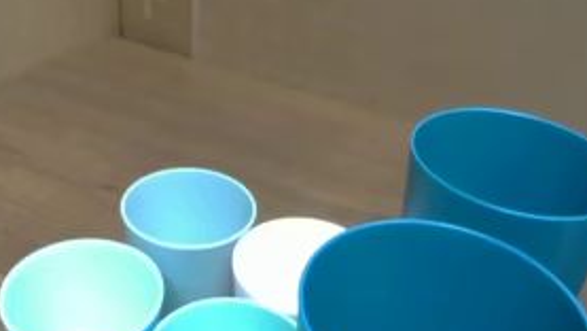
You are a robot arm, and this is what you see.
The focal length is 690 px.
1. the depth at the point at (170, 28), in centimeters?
78 cm
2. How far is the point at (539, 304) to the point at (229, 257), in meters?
0.18 m
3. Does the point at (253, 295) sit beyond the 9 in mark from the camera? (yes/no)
yes
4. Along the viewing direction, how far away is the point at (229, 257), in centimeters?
37 cm
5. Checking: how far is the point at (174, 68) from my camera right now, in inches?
29 in
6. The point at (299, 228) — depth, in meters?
0.39 m
